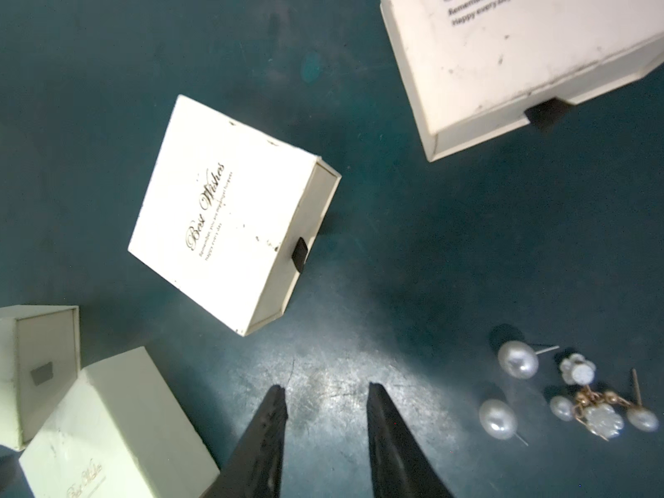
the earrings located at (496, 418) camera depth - 12 centimeters
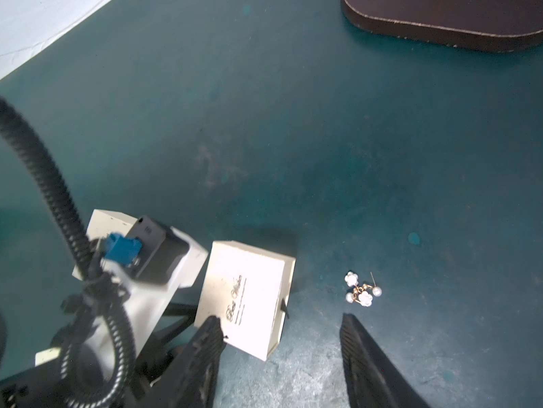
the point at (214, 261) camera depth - 21 centimeters
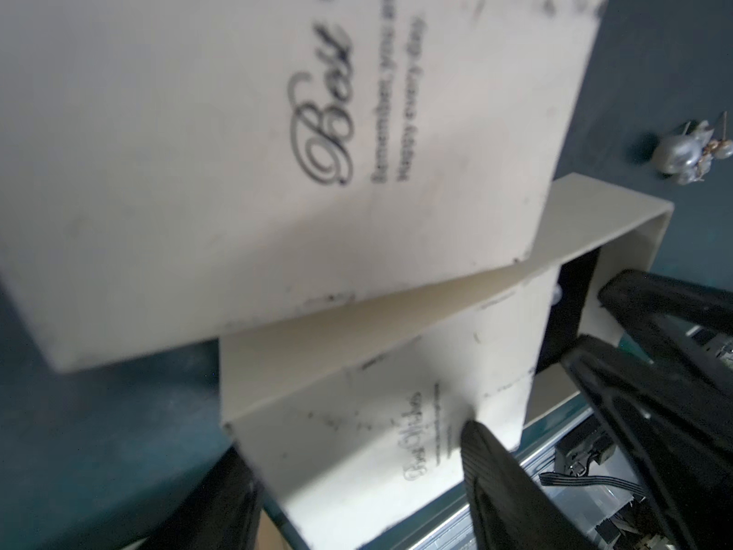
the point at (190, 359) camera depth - 9 centimeters
